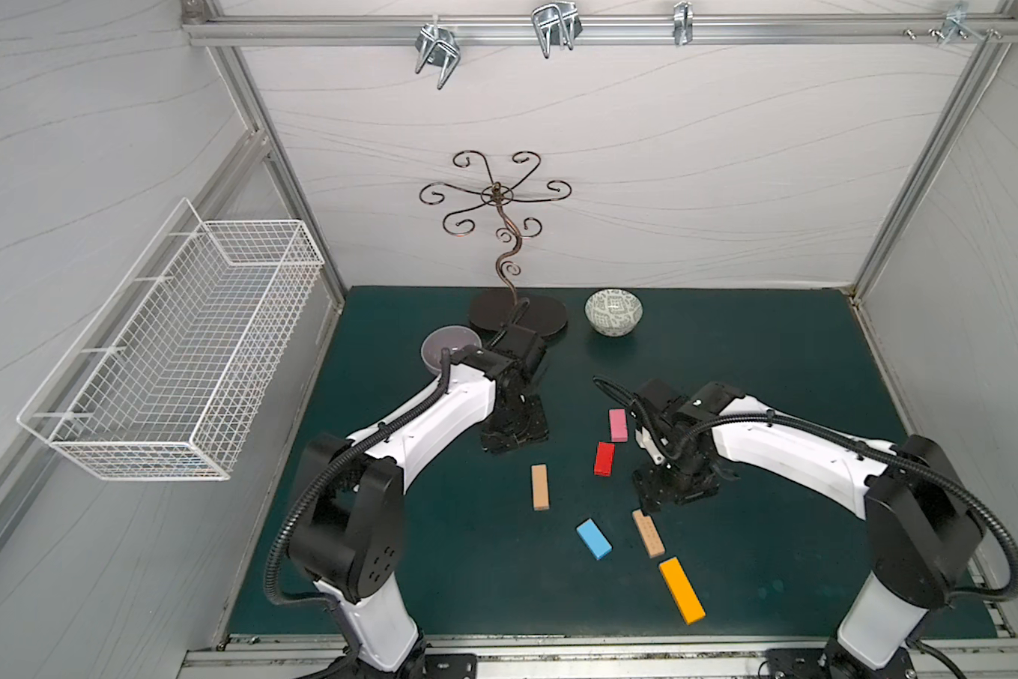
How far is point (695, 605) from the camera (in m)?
0.810
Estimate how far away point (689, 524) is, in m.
0.907
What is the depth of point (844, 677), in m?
0.661
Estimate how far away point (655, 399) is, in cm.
71.8
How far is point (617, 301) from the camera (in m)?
1.181
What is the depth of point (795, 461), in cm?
54.3
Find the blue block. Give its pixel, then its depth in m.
(595, 540), 0.872 m
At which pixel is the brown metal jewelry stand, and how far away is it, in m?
(538, 315), 1.179 m
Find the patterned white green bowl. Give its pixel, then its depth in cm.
(612, 312), 118.9 cm
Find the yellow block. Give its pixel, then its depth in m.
(691, 609), 0.808 m
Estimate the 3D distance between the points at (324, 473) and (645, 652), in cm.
56.5
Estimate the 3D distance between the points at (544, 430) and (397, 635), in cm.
31.5
